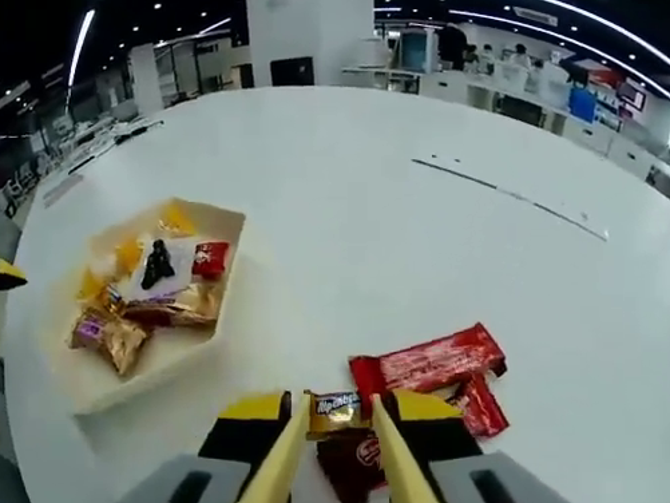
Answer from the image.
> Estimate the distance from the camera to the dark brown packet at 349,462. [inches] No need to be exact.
4
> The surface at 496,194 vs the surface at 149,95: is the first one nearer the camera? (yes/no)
Yes.
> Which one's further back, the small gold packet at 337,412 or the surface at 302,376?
surface at 302,376
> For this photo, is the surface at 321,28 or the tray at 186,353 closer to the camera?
tray at 186,353
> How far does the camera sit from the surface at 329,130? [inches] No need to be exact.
20
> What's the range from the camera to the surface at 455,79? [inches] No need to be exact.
68
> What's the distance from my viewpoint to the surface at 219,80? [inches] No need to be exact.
190
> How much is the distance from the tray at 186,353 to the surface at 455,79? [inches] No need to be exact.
92
